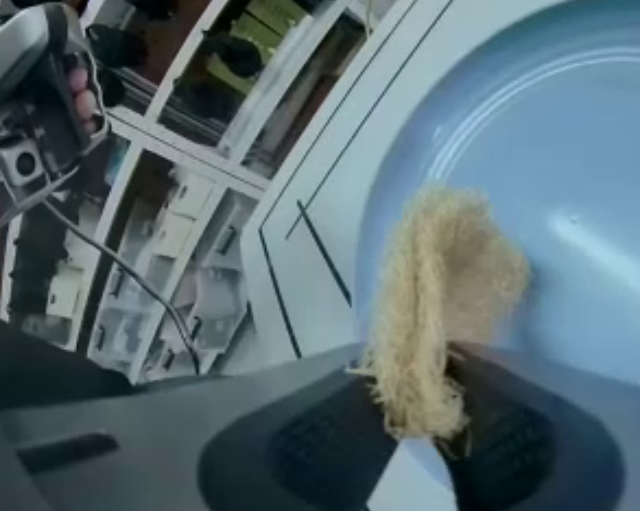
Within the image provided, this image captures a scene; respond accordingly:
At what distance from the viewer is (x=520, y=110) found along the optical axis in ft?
0.52

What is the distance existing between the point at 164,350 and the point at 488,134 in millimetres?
2419

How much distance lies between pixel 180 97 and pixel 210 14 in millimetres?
365

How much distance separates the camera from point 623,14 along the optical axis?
0.09 m

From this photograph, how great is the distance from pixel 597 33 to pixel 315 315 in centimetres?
29.3

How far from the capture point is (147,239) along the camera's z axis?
1937 mm

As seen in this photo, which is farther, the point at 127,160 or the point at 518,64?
the point at 127,160

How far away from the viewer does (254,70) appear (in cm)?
131.6

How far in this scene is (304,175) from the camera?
0.39 meters

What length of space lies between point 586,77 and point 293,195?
0.33 m

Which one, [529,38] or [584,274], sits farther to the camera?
[529,38]

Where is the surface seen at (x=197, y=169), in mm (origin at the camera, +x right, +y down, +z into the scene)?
(-595, -388, 1575)

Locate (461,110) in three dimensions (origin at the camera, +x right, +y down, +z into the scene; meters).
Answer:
(0.090, -0.093, 0.186)

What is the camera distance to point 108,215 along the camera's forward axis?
156.3 centimetres

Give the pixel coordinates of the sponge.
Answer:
[435,280]

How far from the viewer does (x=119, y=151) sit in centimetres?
150.1

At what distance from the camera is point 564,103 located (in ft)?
0.45
